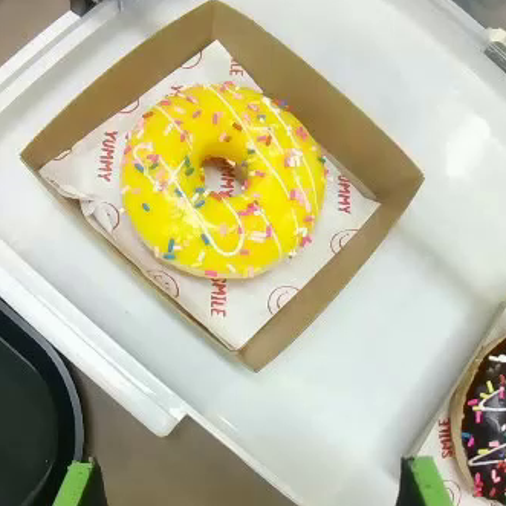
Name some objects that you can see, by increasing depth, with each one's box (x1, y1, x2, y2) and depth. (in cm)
1. yellow donut: [121, 83, 326, 278]; 22.9 cm
2. brown cardboard box: [21, 0, 423, 370]; 25.9 cm

